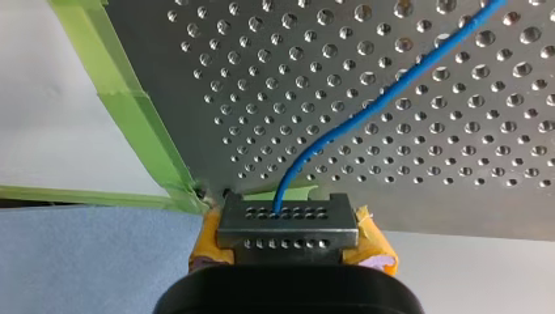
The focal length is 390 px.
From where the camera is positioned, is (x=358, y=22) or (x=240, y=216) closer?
(x=240, y=216)

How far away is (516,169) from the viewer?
0.265 metres

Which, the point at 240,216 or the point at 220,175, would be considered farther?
the point at 220,175

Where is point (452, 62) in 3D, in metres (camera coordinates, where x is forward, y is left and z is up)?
(0.219, -0.096, 0.059)

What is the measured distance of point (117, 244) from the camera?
491 millimetres

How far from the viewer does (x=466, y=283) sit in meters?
0.397

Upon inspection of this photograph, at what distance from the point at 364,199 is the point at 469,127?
0.103 m

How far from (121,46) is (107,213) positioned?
25.2cm

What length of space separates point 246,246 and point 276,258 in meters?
0.010

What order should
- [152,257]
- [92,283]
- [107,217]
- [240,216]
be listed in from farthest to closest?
[92,283], [152,257], [107,217], [240,216]

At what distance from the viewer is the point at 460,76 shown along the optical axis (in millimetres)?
225

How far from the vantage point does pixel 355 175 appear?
30.7cm

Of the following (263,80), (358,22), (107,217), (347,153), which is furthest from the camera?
(107,217)

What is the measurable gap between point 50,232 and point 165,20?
37.1cm

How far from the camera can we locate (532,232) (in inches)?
12.12

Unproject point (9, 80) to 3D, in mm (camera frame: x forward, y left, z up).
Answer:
(320, 218, 71)

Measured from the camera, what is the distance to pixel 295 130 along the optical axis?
28.5cm

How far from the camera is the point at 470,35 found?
8.14 inches

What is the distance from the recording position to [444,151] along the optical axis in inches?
10.52

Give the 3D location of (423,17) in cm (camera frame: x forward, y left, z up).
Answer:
(20.5, -7.5, 7.8)

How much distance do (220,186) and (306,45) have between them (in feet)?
0.562

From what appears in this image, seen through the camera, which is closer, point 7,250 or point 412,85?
point 412,85

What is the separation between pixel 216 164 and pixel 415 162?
0.161 meters
